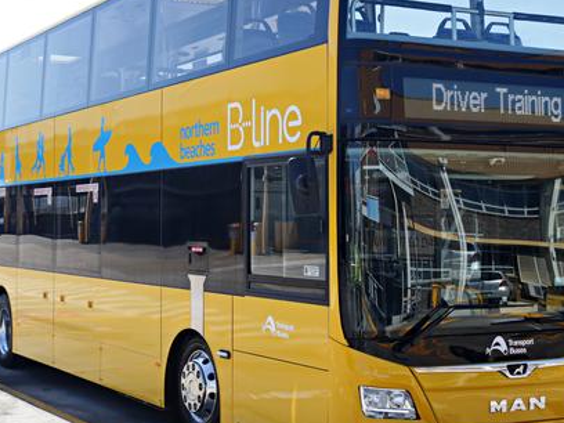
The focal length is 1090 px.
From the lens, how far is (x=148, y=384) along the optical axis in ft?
33.6

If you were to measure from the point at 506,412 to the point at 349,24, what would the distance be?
284 cm

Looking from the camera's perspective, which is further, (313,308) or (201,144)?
(201,144)

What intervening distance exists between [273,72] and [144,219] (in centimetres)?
283

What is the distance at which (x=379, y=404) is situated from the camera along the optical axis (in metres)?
7.20

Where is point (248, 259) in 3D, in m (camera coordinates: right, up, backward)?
(-0.26, -0.37, -8.55)

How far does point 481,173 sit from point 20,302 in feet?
26.9

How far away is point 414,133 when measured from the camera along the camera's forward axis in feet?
24.1

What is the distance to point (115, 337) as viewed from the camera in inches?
434

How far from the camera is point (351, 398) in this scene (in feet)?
23.7

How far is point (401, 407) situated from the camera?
721 cm

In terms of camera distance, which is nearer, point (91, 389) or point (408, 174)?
point (408, 174)

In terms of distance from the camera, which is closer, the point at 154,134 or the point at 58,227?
the point at 154,134

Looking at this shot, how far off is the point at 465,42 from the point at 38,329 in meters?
7.59

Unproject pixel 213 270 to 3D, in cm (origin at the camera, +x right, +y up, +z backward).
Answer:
(-57, -49, -907)

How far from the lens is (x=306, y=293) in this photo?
25.2 feet

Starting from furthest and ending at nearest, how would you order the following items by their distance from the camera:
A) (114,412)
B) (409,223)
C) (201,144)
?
(114,412)
(201,144)
(409,223)

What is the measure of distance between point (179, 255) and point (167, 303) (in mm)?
490

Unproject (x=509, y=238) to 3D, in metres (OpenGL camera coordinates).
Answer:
(1.54, -0.18, -7.49)

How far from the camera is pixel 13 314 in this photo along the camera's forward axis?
14.3 meters

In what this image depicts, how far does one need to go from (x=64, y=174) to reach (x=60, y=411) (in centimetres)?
279

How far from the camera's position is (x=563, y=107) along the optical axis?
26.0ft

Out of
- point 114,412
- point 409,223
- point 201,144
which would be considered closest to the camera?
point 409,223
